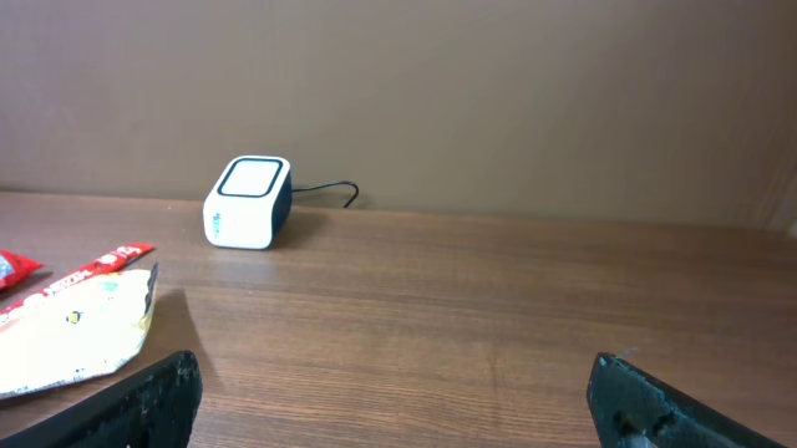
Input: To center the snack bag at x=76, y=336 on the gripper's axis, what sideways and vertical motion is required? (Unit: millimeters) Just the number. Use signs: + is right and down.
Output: [-248, 138]
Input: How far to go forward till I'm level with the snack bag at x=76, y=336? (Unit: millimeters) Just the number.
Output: 172
